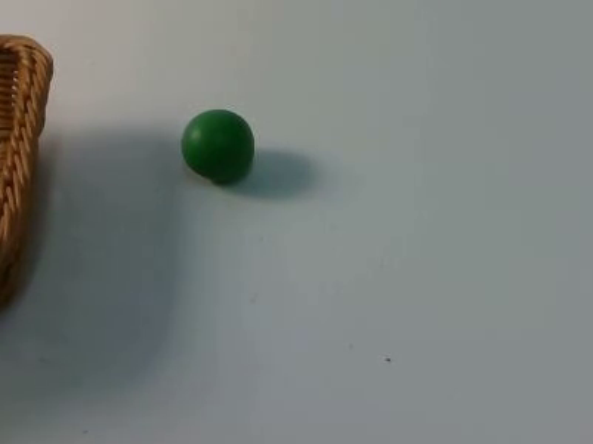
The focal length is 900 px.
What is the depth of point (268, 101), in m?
0.61
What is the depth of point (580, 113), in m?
0.57
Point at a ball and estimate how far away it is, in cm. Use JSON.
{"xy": [218, 145], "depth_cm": 53.3}
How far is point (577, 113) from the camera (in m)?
0.57
